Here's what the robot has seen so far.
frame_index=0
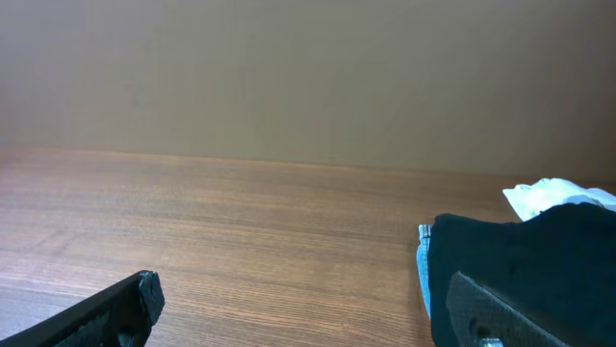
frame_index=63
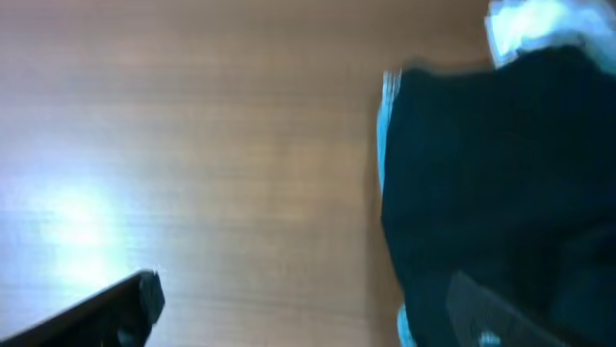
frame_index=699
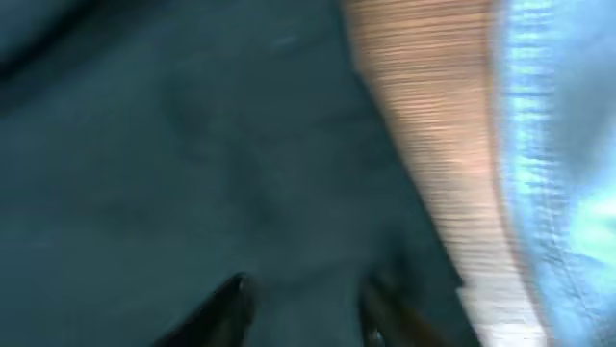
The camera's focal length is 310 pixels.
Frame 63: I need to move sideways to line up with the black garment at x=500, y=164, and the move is 205 mm to the right.
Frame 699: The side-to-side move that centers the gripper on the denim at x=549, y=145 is 116 mm to the right.
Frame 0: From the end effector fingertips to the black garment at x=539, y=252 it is 395 mm.
